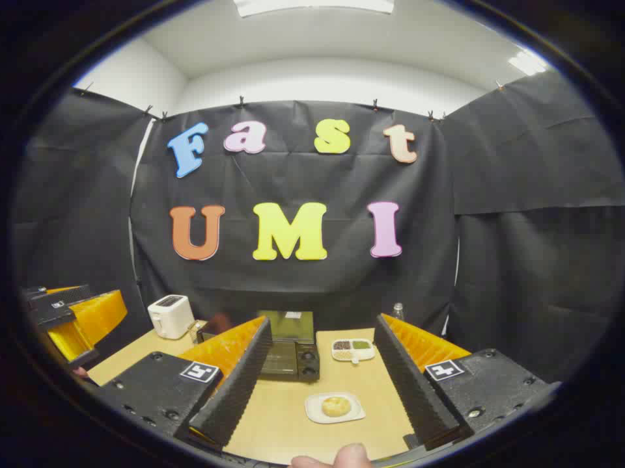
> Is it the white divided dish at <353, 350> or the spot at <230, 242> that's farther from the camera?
the spot at <230, 242>
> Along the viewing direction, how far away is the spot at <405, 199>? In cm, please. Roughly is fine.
99 centimetres
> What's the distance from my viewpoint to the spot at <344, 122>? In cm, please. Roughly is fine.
105 centimetres
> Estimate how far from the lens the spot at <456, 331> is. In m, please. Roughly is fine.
0.81 metres
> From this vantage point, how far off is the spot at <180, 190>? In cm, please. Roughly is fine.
88 centimetres
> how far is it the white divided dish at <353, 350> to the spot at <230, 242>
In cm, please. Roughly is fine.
75 centimetres
